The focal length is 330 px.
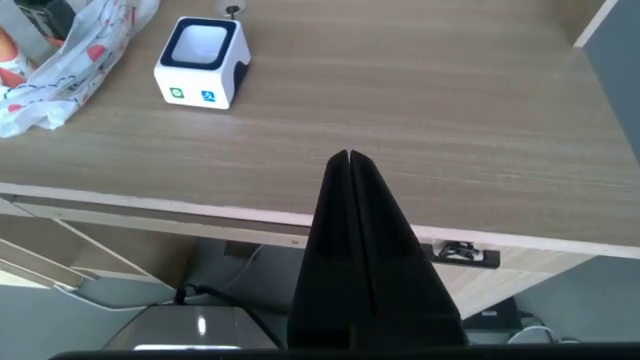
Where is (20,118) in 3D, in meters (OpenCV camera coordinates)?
(-0.383, -0.075, 0.413)

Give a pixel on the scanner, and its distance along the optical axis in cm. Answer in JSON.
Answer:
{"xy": [200, 61], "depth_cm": 42.5}

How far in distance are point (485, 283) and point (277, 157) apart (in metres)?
0.44

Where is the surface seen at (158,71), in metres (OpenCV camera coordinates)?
(-0.211, -0.139, 0.424)

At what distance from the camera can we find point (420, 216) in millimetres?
365

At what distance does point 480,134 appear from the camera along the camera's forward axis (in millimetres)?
426

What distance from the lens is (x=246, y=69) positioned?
19.63 inches

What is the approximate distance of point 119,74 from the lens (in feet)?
1.65

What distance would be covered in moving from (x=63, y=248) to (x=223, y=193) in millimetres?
844

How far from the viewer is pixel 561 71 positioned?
19.19 inches

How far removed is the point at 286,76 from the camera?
49.3 centimetres

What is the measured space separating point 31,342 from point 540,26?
150.3 centimetres

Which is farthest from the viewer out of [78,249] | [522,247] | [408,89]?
[78,249]

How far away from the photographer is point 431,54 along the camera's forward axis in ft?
1.69

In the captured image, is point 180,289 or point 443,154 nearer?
point 443,154

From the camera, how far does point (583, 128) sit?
16.91 inches

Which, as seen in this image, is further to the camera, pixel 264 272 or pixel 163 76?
pixel 264 272

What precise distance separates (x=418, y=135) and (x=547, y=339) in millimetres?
953
